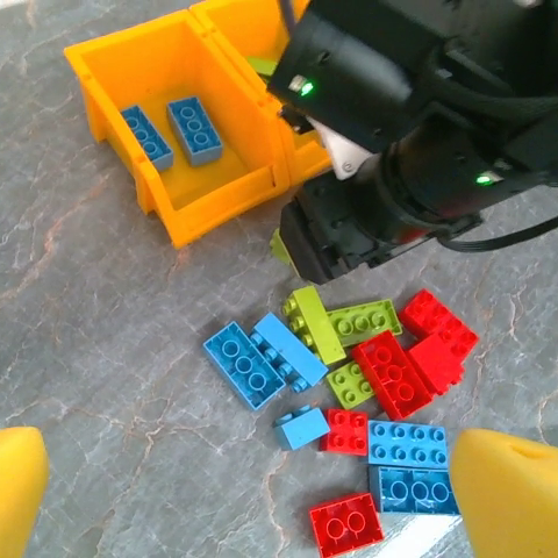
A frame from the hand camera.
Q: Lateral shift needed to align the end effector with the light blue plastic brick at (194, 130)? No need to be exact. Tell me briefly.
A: Maybe 5 cm left.
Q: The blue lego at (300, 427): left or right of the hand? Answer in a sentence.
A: I'd say right.
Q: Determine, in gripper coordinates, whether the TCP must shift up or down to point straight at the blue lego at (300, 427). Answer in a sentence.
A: You'd move down.
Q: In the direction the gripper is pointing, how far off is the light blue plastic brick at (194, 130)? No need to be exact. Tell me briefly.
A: Roughly 37 cm ahead of the tips.
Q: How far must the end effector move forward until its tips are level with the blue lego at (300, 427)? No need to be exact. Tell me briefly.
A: About 18 cm.
